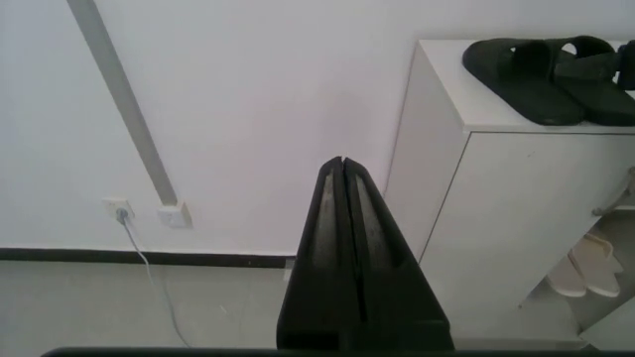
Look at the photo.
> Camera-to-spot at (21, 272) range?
110.0 centimetres
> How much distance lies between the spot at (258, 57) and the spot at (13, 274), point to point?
117.3 centimetres
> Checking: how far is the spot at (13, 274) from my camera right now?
109.4 centimetres
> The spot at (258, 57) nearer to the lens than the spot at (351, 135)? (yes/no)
yes
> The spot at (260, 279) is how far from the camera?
111.0 centimetres
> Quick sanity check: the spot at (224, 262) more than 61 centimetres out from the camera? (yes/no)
yes
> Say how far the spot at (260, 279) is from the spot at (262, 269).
3.7 centimetres
